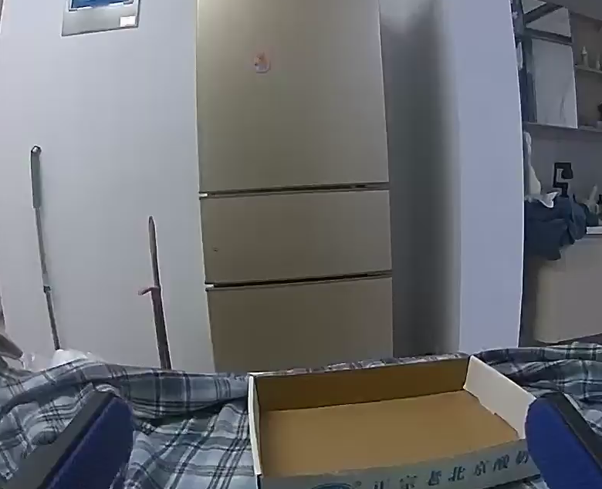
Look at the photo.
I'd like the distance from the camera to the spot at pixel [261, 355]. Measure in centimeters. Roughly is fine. 131 cm.
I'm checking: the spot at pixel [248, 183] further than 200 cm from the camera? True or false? False.
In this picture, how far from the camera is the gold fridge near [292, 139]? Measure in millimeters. 1264 mm.
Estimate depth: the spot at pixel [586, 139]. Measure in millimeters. 1881 mm.
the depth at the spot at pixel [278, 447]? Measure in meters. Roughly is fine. 0.39 m.
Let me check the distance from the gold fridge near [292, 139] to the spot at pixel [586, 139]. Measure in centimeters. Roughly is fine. 150 cm.
